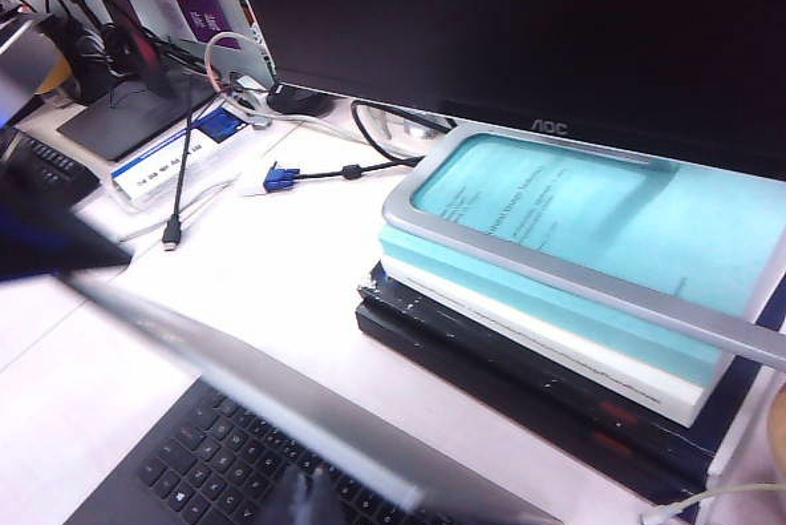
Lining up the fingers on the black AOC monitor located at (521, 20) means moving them 87 mm right and 12 mm up.
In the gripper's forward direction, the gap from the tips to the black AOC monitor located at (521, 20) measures 289 mm.
